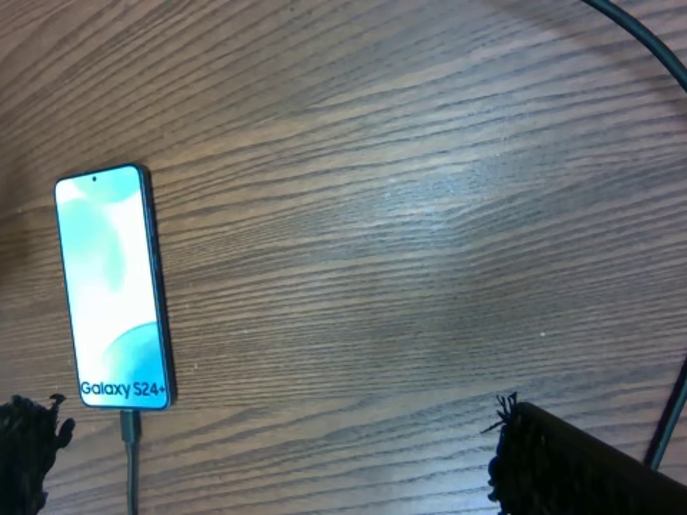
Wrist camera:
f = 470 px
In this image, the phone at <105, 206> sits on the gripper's left.
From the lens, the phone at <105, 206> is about 11.7 in away.
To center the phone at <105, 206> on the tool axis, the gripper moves 4.5 in left and 1.0 in down.
